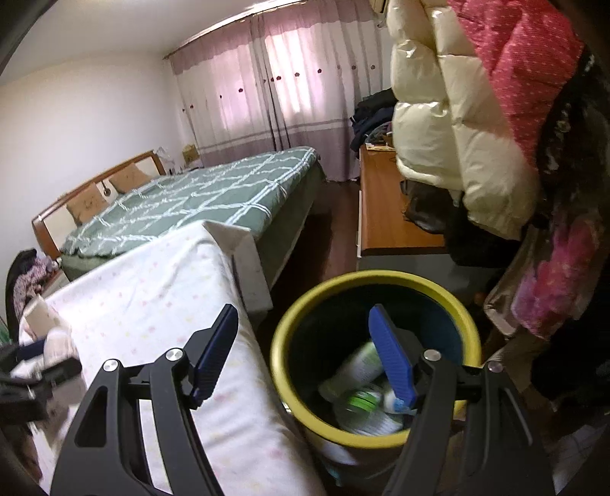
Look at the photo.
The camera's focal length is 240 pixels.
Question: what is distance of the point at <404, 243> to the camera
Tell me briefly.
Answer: 57.7 cm from the camera.

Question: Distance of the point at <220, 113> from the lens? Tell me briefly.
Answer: I'd estimate 267.0 cm.

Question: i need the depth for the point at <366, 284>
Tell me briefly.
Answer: The point at <366, 284> sits about 31.7 cm away.

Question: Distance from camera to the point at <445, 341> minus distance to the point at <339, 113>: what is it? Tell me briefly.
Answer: I'd say -214.2 cm.

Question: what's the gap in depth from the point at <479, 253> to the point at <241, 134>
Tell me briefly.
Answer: I'd say 246.8 cm.

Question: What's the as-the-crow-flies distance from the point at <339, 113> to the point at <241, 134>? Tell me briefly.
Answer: They're about 130.9 cm apart.

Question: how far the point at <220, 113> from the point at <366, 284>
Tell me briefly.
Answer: My estimate is 326.2 cm.

